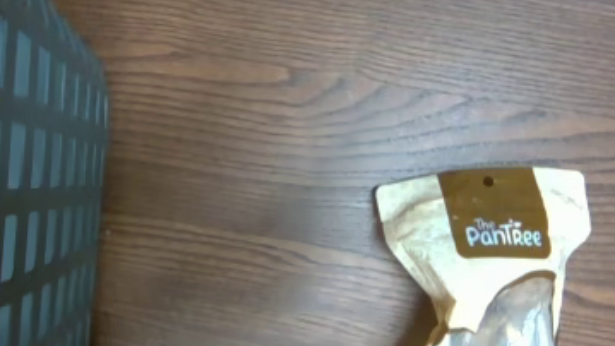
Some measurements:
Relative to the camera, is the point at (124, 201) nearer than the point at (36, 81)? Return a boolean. False
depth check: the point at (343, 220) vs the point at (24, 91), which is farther The point at (343, 220)
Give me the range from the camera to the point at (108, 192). ~407 mm
